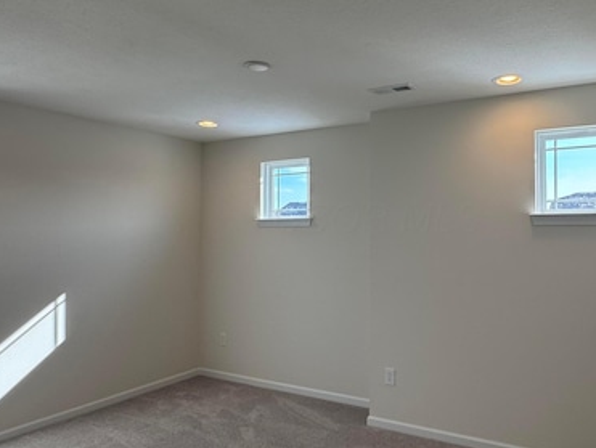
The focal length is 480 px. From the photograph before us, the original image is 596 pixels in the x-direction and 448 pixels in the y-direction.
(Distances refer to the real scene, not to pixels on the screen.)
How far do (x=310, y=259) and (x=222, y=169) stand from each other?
56.5 inches

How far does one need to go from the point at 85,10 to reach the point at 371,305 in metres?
2.60

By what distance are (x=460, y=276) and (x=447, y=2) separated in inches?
77.3

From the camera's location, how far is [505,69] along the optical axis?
8.63 feet

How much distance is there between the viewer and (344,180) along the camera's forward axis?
4.31 metres

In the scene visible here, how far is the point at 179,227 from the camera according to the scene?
5.18m

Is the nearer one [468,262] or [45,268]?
[468,262]

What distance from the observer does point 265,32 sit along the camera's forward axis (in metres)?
2.35

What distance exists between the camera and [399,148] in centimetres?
360

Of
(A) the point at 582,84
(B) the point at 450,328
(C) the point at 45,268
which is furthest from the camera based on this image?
(C) the point at 45,268

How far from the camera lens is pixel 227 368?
16.9 ft

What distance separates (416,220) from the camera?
349cm

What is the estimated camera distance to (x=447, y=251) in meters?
3.34

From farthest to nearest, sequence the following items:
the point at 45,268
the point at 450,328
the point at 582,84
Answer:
1. the point at 45,268
2. the point at 450,328
3. the point at 582,84

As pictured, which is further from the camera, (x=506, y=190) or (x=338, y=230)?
(x=338, y=230)

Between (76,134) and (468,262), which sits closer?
(468,262)

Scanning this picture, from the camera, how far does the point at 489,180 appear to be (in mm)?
3163

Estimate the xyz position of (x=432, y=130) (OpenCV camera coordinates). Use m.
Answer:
(1.01, -0.69, 3.43)

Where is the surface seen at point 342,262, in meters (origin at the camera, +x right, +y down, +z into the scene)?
(0.43, 0.34, 4.31)

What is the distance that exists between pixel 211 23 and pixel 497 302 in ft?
7.93

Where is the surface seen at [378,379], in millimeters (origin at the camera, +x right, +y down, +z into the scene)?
(642, 1208, 3690)

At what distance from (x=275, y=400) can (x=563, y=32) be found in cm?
368

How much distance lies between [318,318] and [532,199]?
224 cm
